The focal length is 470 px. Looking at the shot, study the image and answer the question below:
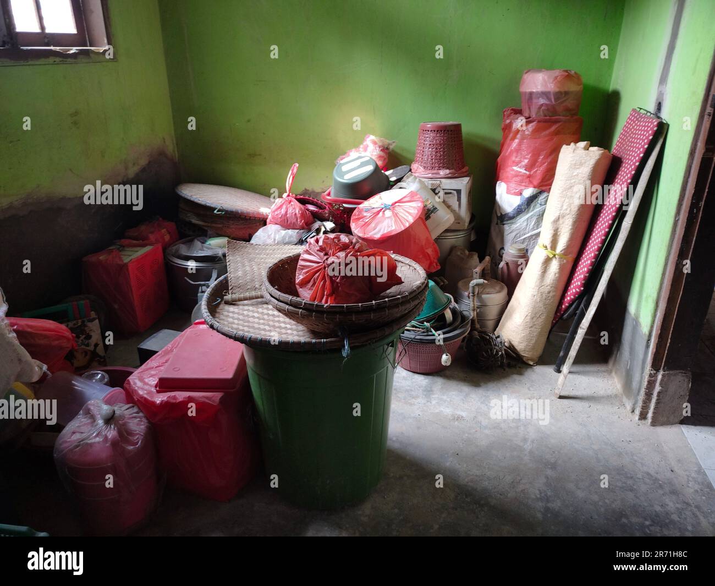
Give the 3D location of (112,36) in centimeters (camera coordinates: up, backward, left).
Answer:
(170, -315, 163)

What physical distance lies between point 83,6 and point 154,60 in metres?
0.61

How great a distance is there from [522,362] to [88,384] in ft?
7.69

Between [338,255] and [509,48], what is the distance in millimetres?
2726

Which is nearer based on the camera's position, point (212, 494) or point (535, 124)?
point (212, 494)

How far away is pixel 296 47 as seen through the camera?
140 inches

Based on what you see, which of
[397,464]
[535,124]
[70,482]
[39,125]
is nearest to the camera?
[70,482]

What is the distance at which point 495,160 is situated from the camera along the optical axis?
367 centimetres

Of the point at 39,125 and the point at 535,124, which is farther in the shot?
the point at 535,124

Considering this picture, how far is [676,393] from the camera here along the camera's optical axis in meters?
2.27

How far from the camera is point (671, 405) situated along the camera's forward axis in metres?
2.30

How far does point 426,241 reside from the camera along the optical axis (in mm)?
2936

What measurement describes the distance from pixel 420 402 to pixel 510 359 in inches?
28.7

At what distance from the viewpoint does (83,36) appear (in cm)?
307

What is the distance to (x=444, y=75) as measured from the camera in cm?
349

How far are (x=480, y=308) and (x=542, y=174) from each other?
0.99m

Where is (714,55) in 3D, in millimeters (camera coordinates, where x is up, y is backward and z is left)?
(921, -1841, -1388)

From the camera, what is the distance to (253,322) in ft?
5.39

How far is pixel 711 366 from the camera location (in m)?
2.83

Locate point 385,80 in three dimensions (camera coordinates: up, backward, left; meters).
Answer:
(1.60, -3.56, -0.21)

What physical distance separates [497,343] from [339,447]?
1.41 meters

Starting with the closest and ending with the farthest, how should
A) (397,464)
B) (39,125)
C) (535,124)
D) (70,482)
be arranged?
(70,482) < (397,464) < (39,125) < (535,124)
